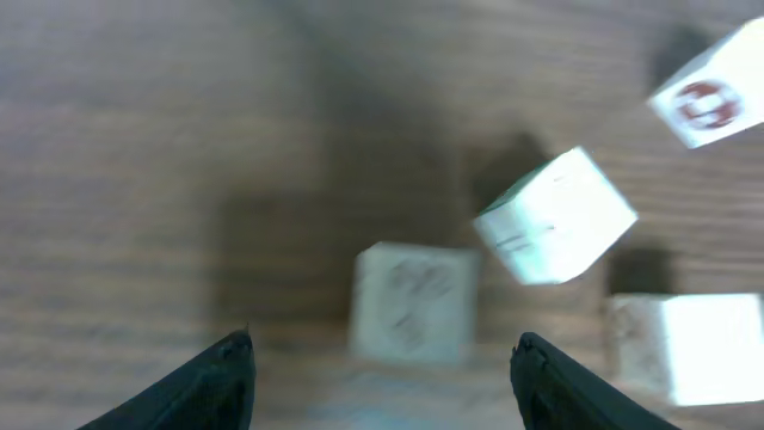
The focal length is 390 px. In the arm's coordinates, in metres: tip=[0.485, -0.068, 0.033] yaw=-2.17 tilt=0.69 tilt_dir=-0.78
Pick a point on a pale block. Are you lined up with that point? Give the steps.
Pale block: at (411, 298)
Spot straight below the gripper: (375, 347)
Error right in the image ≈ 0.009 m
Error up in the image ≈ 0.013 m
Image right, in the arm's axes = (cos(yaw), sin(yaw)) = (cos(-2.17), sin(-2.17)) = (-0.564, -0.826)
Image up, in the arm's axes = (-sin(yaw), cos(yaw)) = (0.826, -0.564)
Move = error right × image right + error up × image up = 0.009 × (-0.564, -0.826) + 0.013 × (0.826, -0.564) = (0.006, -0.015) m
New position = tip + move = (0.485, -0.068) + (0.006, -0.015) = (0.491, -0.083) m
Length of the move = √(0.006² + (-0.015)²) = 0.016 m
Lined up (within 0.02 m)? 0.016 < 0.02, so yes
